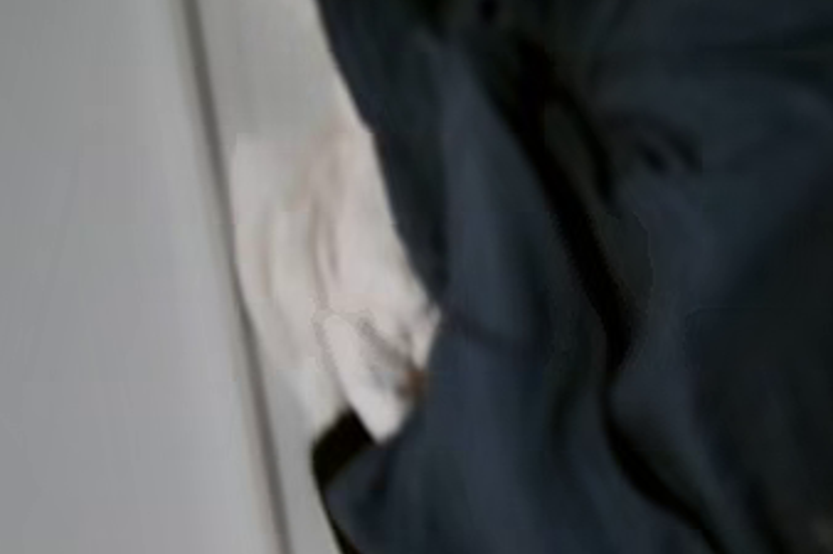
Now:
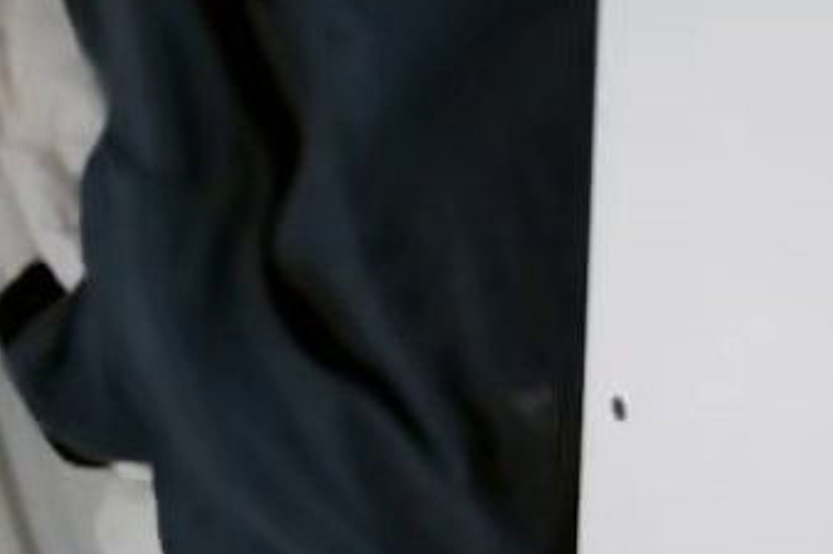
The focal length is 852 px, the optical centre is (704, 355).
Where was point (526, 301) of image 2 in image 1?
[828, 444]
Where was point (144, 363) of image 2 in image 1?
[487, 497]
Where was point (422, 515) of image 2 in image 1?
out of view
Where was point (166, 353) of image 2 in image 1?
[510, 489]
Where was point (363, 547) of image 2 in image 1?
out of view
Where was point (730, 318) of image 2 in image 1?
out of view
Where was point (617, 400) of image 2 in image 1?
out of view
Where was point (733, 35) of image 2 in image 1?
out of view
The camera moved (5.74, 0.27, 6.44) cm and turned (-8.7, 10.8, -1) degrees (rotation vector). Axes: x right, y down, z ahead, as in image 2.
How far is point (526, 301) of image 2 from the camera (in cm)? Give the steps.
Same point in image 1: (828, 444)
Lens distortion: small
Without the rotation = (828, 444) rotated by (8.7, -10.8, 1) degrees = (666, 314)
Parallax in x = 666 - 526 = 140 px
Pixels from centre = 666 - 704 = -38 px
Depth = (focal length × move right - pixels from centre × move ahead) / parallax = (852 × 5.74 - (-38) × 6.44) / 140 = (4890.48 - (-244.72)) / 140 = 5135.2 / 140 = 36.7 cm
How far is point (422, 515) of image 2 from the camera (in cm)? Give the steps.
Same point in image 1: out of view, so can't triangulate
Depth by eye ≈ 42.9 cm
